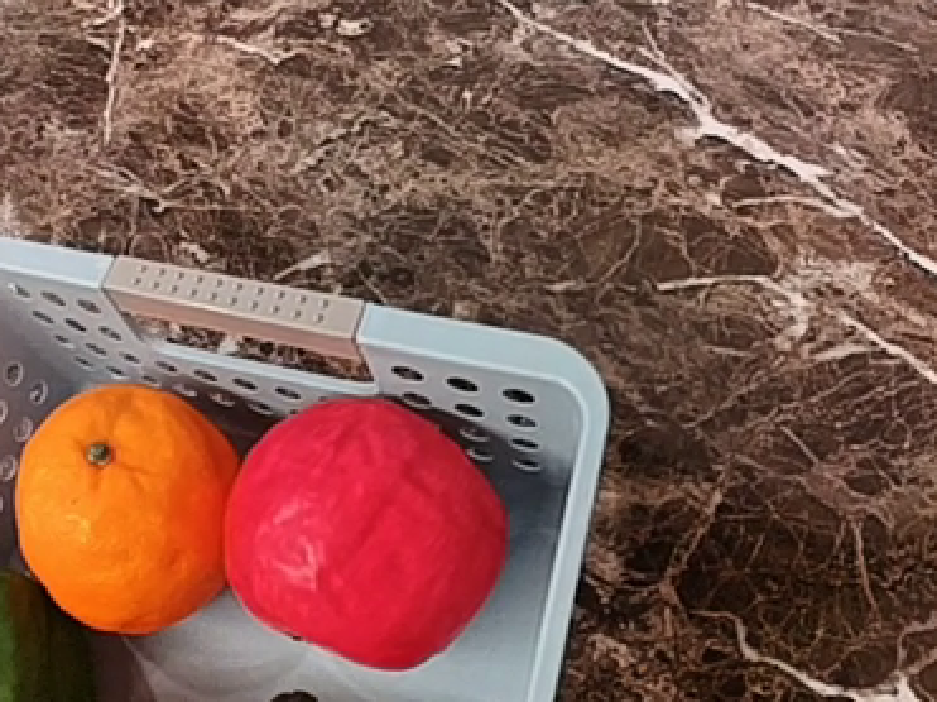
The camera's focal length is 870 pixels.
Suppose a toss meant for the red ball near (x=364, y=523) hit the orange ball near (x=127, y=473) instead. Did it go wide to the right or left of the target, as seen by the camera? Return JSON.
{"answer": "left"}

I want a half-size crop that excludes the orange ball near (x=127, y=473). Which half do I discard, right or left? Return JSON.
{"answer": "left"}

